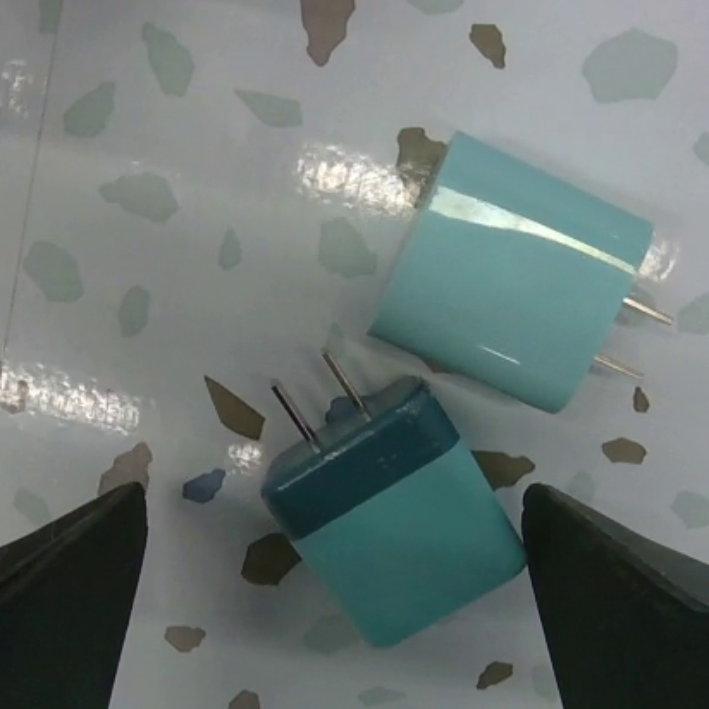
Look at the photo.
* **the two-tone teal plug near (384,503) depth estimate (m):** 0.135
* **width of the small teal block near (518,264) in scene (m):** 0.041
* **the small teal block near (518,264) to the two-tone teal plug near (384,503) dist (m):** 0.052
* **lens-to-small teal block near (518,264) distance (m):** 0.125
